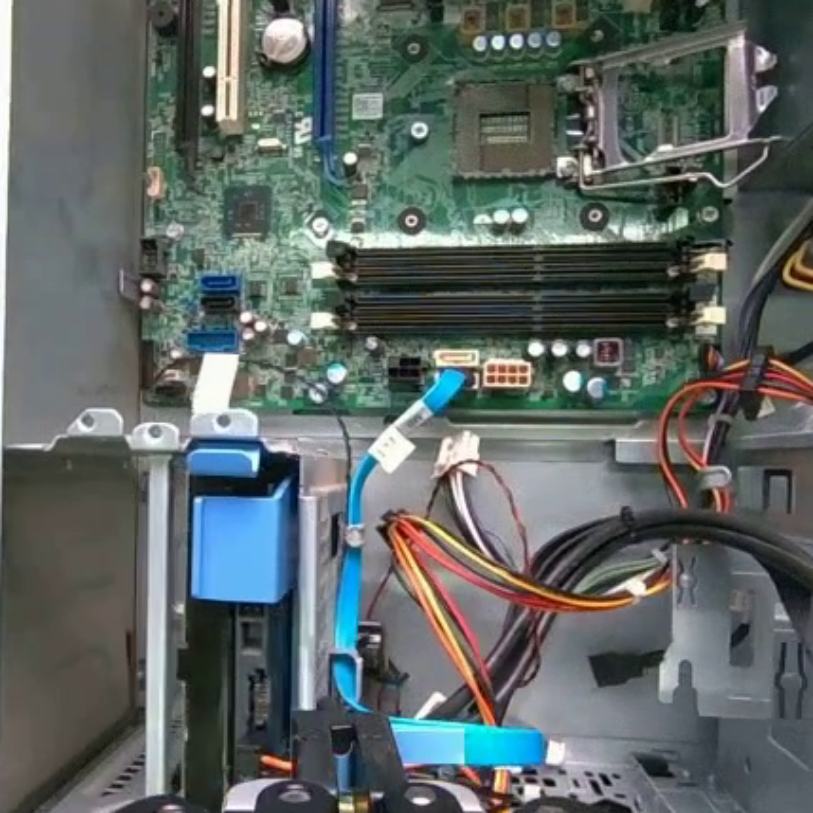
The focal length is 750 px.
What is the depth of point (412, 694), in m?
0.330
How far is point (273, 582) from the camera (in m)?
0.186
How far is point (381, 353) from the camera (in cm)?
31.9
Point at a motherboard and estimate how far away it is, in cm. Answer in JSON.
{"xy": [404, 184], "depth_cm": 32.0}
